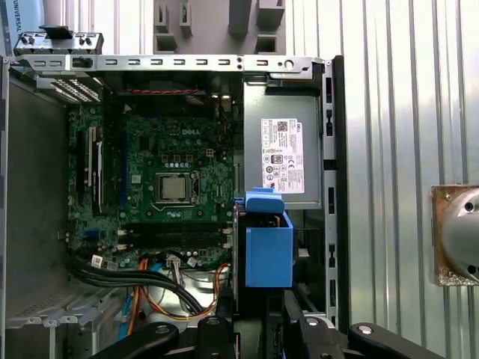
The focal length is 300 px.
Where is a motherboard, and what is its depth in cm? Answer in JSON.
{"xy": [150, 179], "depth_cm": 43.7}
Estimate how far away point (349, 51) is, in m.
0.475
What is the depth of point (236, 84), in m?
0.339
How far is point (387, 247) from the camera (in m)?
0.468
